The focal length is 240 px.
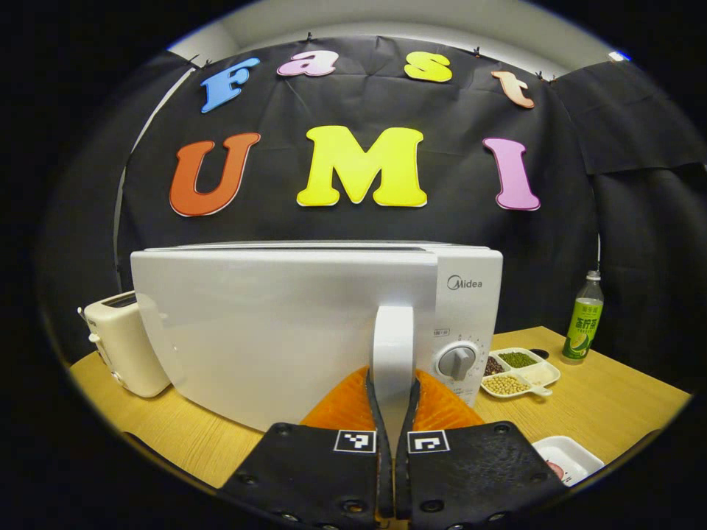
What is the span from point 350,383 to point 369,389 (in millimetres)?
13

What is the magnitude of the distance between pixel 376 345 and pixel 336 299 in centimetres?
4.4

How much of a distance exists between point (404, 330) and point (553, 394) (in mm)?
349

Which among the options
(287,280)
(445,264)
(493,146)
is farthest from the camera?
(493,146)

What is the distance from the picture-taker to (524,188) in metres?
0.58

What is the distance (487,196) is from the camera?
23.30 inches

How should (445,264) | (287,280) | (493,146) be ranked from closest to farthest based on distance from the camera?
(287,280) < (445,264) < (493,146)

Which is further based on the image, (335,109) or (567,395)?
(335,109)

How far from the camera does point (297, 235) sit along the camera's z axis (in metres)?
0.62

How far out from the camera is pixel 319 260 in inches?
5.82

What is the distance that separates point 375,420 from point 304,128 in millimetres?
791

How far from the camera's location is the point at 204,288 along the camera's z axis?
0.16m

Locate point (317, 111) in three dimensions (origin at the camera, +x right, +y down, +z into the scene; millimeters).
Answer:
(-147, -563, 611)

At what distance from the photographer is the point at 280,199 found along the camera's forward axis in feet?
2.04

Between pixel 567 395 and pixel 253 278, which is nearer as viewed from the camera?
pixel 253 278

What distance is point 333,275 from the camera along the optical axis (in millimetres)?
148

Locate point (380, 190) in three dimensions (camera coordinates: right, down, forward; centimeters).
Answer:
(6.7, -23.1, 60.8)

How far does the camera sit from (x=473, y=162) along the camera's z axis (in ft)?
1.95

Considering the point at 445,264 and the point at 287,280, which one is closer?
the point at 287,280

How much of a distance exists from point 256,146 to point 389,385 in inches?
30.68

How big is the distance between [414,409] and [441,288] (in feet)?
0.42

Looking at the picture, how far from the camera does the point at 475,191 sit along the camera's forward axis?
1.949 feet

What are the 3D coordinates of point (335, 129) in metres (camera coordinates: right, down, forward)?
(-0.075, -0.468, 0.611)
